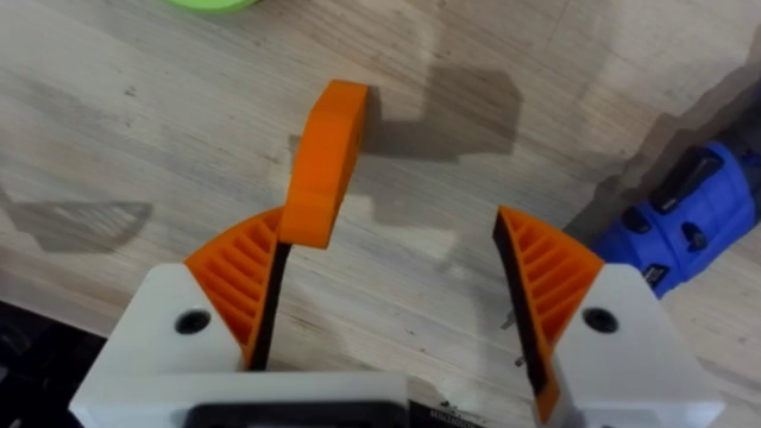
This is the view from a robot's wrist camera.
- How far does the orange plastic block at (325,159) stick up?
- 90 millimeters.
